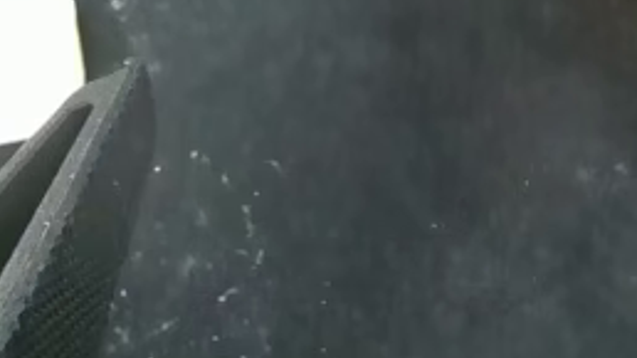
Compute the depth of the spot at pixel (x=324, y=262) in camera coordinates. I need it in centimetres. 28.7 cm.
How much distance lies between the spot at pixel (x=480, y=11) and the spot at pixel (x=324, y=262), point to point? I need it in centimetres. 10.4 cm.
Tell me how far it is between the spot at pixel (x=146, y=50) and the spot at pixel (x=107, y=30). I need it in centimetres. 1.8 cm.
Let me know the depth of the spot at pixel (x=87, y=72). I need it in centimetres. 31.2 cm.
